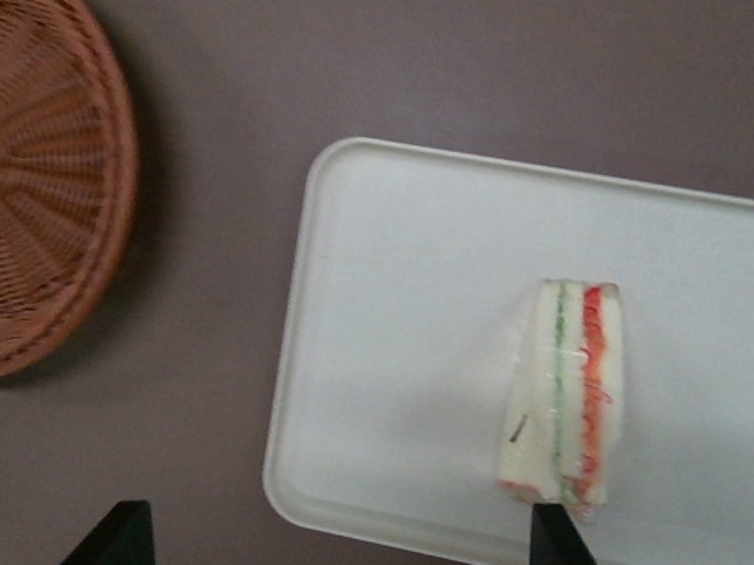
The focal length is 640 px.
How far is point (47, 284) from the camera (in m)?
0.443
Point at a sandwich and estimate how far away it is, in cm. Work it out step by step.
Pixel: (572, 397)
Edge pixels: (511, 385), (622, 402)
Apparent size = √((622 − 511)² + (402 − 385)²) = 112 px
Physical size ≈ 7.0 cm
Distance from the camera = focal length × physical size ÷ apparent size = 640 × 7.0 ÷ 112 = 40.0 cm
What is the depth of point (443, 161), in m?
0.416
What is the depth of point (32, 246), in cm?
44.3
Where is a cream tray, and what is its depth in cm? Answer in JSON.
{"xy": [409, 298], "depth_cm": 42.7}
